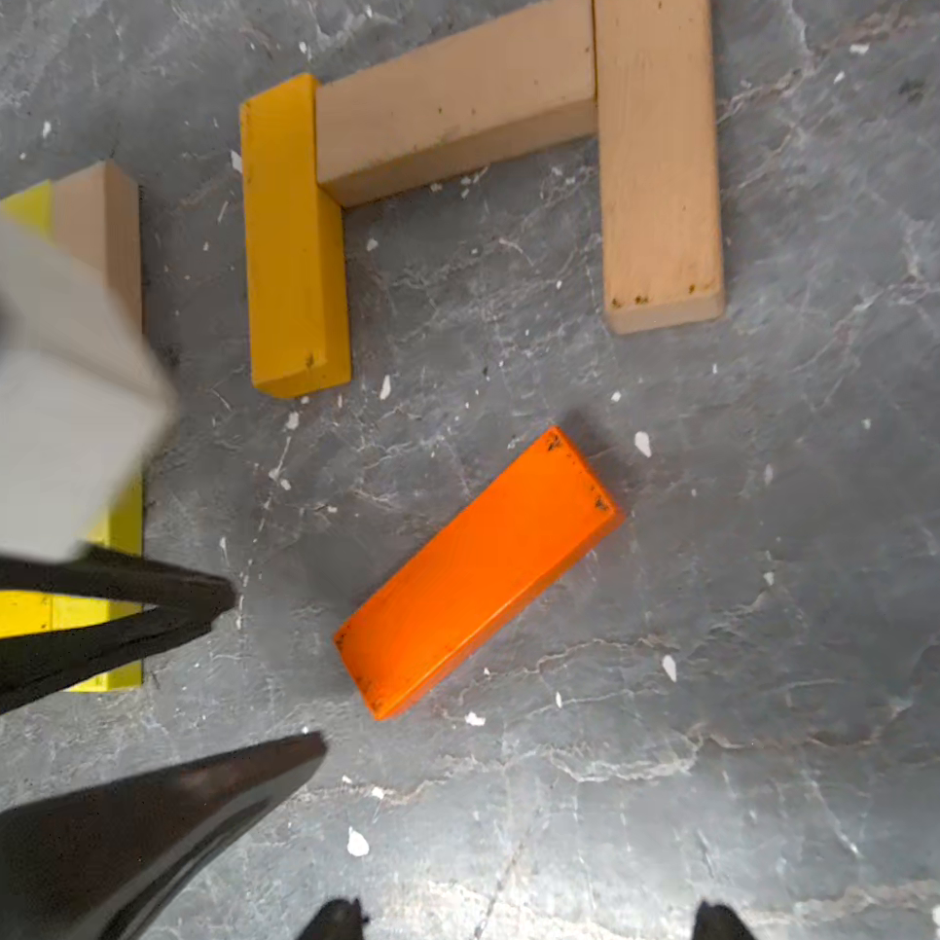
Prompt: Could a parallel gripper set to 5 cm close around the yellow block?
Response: yes

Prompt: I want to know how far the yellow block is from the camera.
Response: approx. 20.8 cm

